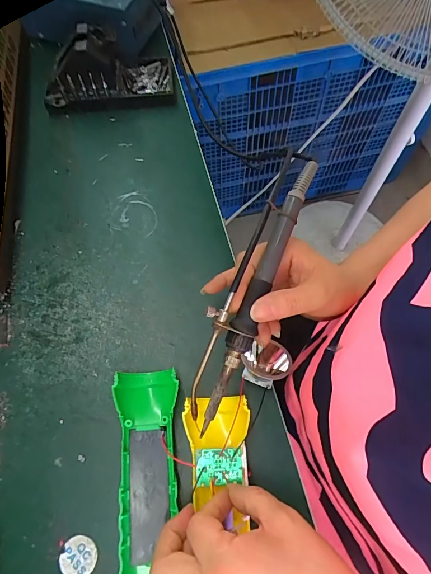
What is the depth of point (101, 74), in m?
0.40
